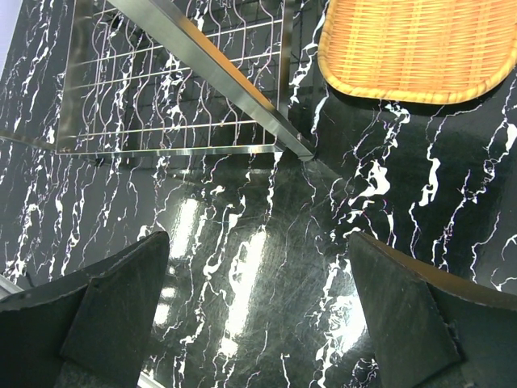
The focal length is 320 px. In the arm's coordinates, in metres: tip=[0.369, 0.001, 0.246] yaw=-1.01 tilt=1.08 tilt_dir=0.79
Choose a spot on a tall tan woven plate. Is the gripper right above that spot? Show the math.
Tall tan woven plate: pixel (431, 52)
Spot straight below the gripper: (341, 245)
Gap right in the picture ≈ 0.110 m
Gap up in the picture ≈ 0.202 m
Picture right, in the arm's axes = (cos(yaw), sin(yaw)) = (cos(-1.01), sin(-1.01)) = (0.532, -0.847)
Picture up, in the arm's axes = (-sin(yaw), cos(yaw)) = (0.847, 0.532)
Move = gap right × picture right + gap up × picture up = 0.110 × (0.532, -0.847) + 0.202 × (0.847, 0.532) = (0.230, 0.014) m
Goal = tip + move = (0.369, 0.001) + (0.230, 0.014) = (0.599, 0.015) m
Distance to move = √(0.230² + 0.014²) = 0.230 m
Lined up (within 0.02 m)? 0.230 ≥ 0.02, so no
